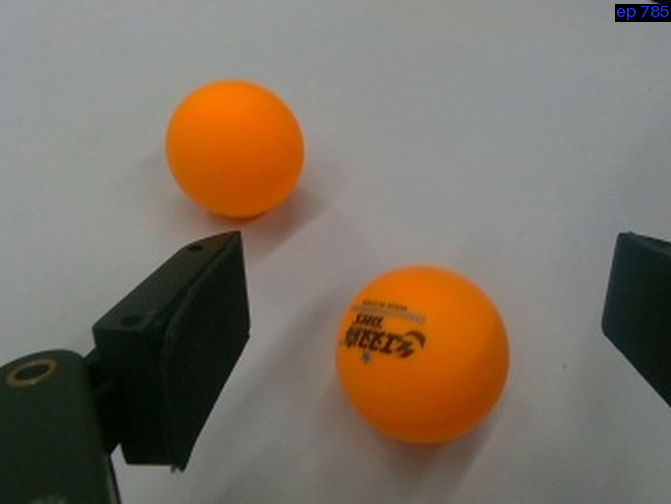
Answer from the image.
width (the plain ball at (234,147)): 3.9 centimetres.
